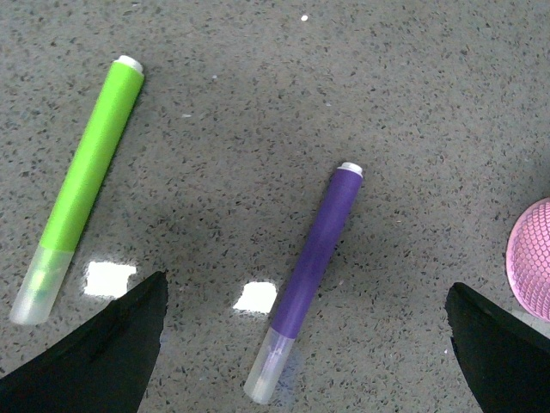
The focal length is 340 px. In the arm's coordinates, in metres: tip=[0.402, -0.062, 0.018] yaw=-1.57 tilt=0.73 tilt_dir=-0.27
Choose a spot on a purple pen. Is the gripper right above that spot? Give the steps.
Purple pen: pixel (307, 275)
Where the gripper would land: (254, 277)
Gap right in the image ≈ 0.026 m
Gap up in the image ≈ 0.001 m
Image right, in the arm's axes = (cos(yaw), sin(yaw)) = (cos(-1.57), sin(-1.57)) = (0.001, -1.000)
Image up, in the arm's axes = (-sin(yaw), cos(yaw)) = (1.000, 0.001)
Move = gap right × image right + gap up × image up = 0.026 × (0.001, -1.000) + 0.001 × (1.000, 0.001) = (0.001, -0.026) m
Goal = tip + move = (0.402, -0.062) + (0.001, -0.026) = (0.403, -0.088) m
Length of the move = √(0.001² + (-0.026)²) = 0.026 m
Lined up (within 0.02 m)? 0.026 ≥ 0.02, so no
